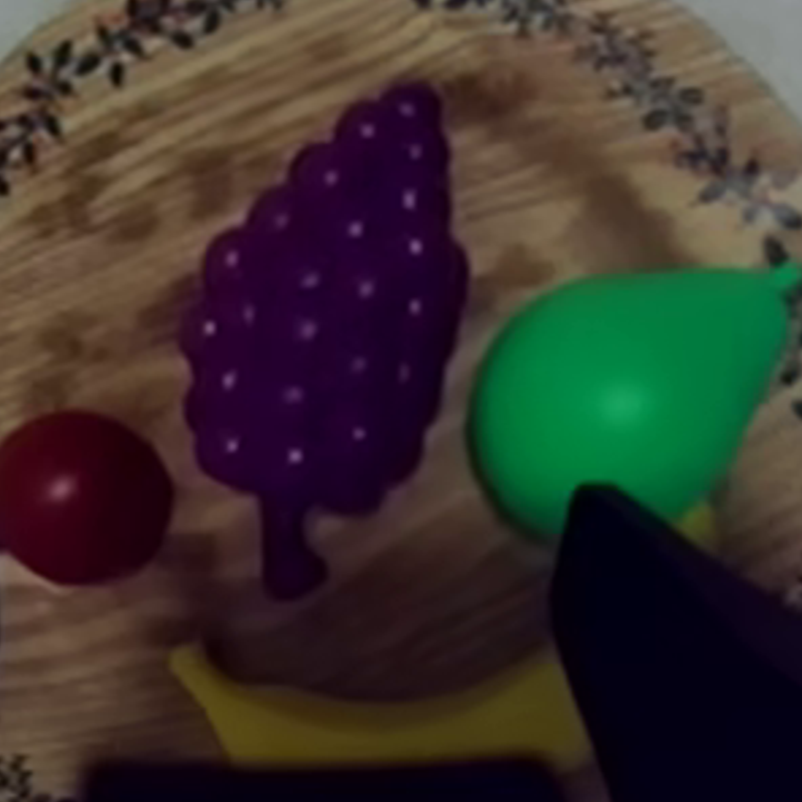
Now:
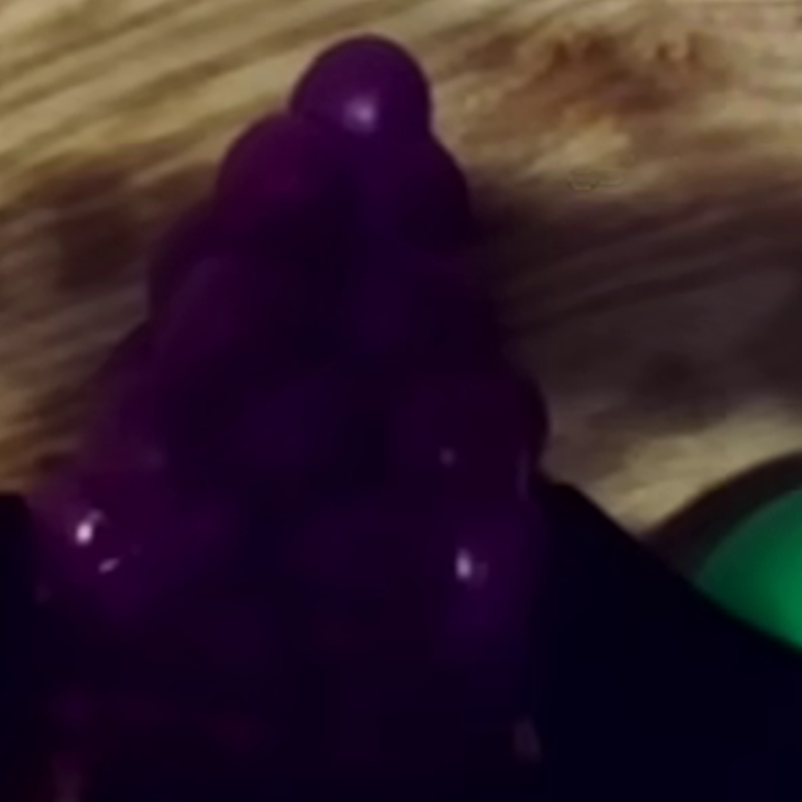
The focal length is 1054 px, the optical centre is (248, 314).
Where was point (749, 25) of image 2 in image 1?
[545, 66]
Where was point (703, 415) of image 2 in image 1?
[536, 277]
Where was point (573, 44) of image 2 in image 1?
[454, 82]
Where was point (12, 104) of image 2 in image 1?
[172, 120]
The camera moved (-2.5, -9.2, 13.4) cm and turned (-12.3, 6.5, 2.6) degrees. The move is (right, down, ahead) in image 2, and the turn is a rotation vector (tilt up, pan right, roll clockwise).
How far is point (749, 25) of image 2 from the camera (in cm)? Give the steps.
In image 1: (545, 66)
Lens distortion: too large to triangulate
Depth by eye ≈ 13.8 cm
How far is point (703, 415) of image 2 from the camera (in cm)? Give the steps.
In image 1: (536, 277)
Lens distortion: too large to triangulate
Depth by eye ≈ 15.4 cm
